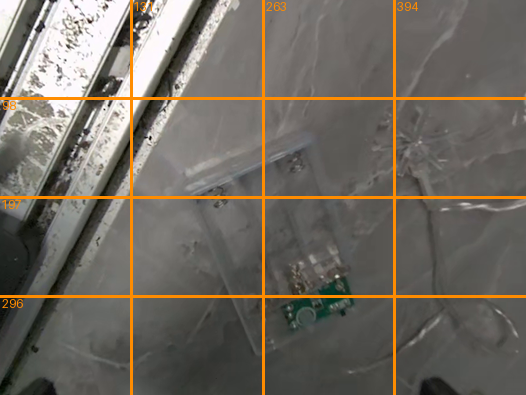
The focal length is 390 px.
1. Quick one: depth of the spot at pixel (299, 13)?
It's roughly 0.144 metres from the lens.
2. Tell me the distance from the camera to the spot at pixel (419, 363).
0.202 metres, roughly.
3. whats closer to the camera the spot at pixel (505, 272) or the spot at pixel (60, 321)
The spot at pixel (60, 321) is closest.
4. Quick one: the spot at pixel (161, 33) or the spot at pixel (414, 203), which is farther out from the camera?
The spot at pixel (414, 203), by depth.
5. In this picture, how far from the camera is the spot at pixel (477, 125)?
The depth is 0.172 metres.
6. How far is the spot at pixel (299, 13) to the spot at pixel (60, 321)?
Estimated: 0.151 metres.
